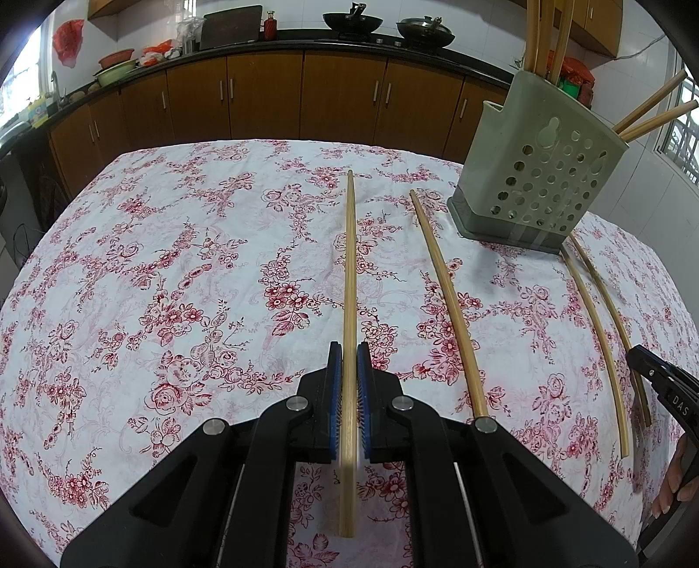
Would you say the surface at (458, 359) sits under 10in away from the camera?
Yes
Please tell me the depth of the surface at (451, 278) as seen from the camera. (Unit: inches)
The camera is 6.9in from the surface at (451, 278).
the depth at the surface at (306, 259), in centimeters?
Approximately 17.2cm.
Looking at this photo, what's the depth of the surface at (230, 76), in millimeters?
Around 931mm.
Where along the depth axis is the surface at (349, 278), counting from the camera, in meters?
The depth is 0.158m.
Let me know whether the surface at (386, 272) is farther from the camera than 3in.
Yes
